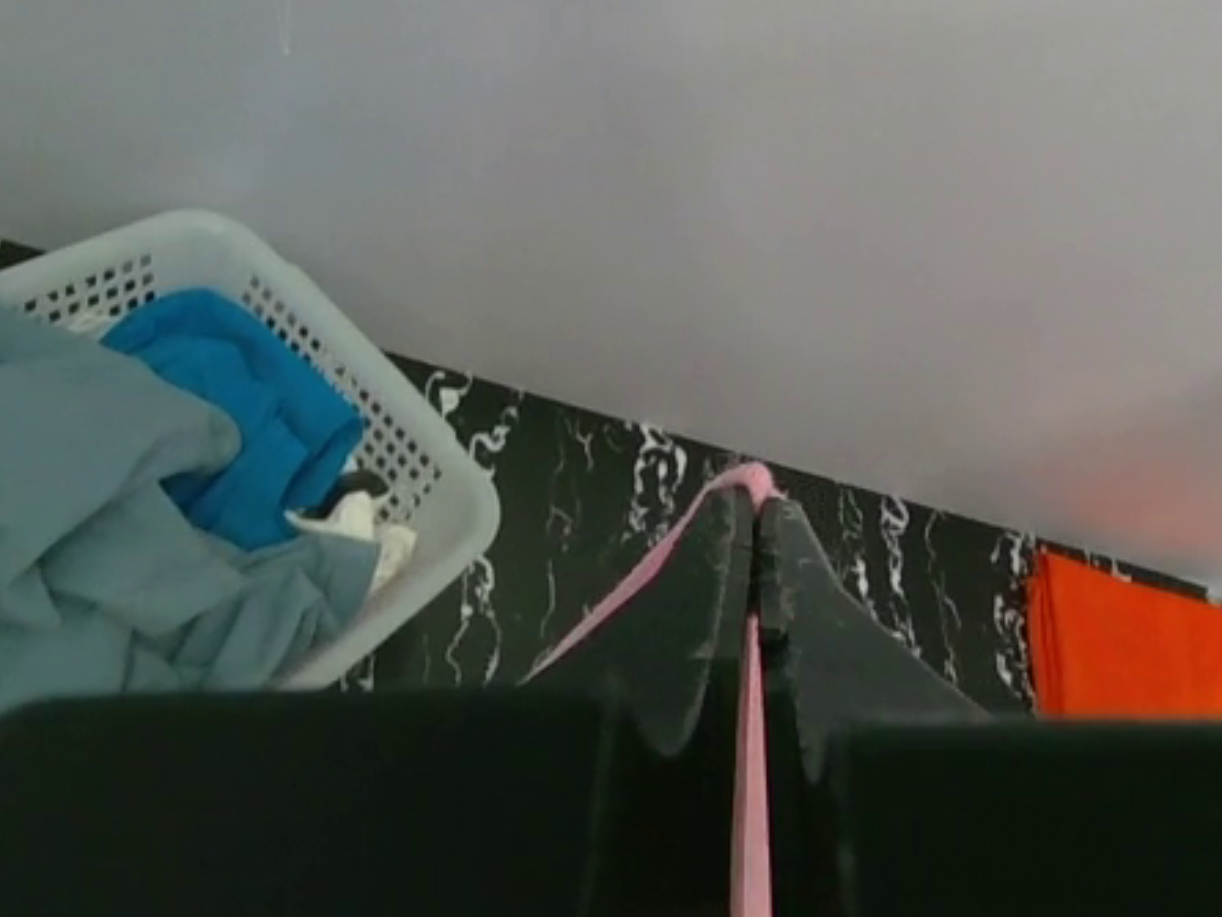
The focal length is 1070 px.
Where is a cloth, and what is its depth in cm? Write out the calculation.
Pixel: (204, 344)
Edge pixels: (128, 318), (312, 503)
Size in pixels = √((312 - 128)² + (503 - 318)²) = 261 px
Real size ≈ 15.1 cm
Depth = focal length · real size / size in pixels = 1070 · 15.1 / 261 = 61.9 cm
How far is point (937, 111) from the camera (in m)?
0.573
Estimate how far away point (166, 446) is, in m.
0.487
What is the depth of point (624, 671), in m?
0.084
